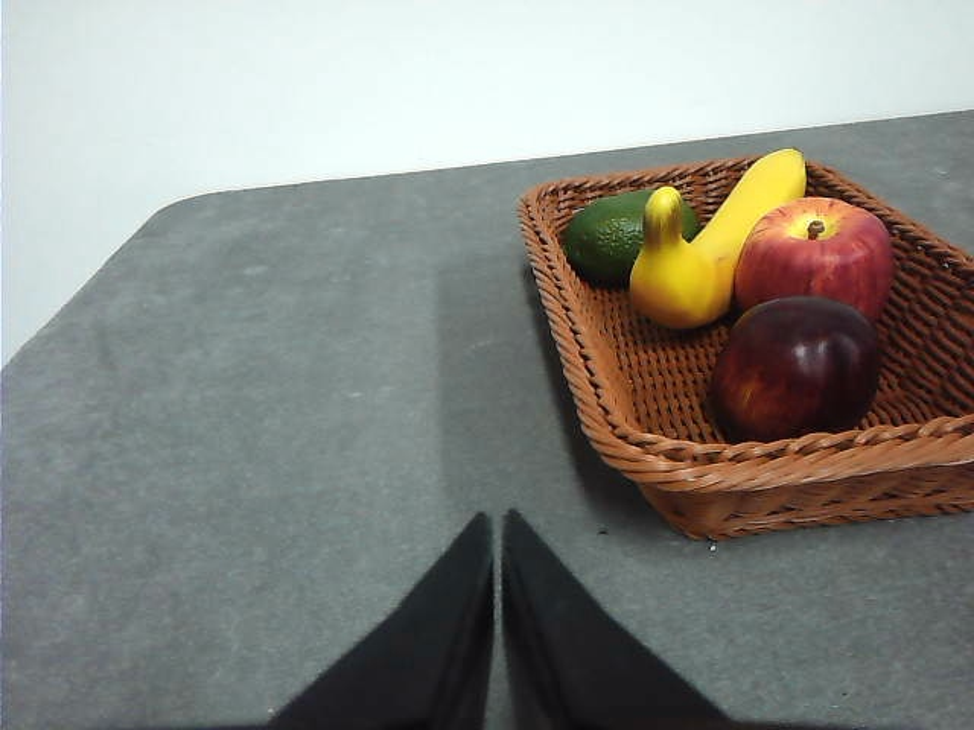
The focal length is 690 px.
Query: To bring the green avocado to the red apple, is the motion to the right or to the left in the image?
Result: right
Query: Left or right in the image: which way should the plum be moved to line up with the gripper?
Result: left
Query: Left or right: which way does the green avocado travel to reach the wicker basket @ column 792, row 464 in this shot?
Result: right
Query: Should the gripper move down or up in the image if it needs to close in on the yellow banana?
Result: up
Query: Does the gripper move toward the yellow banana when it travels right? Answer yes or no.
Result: yes
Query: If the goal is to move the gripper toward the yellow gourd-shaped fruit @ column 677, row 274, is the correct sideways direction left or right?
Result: right
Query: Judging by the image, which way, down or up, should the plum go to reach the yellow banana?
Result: up
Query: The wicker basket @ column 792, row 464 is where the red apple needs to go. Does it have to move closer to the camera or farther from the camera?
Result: closer
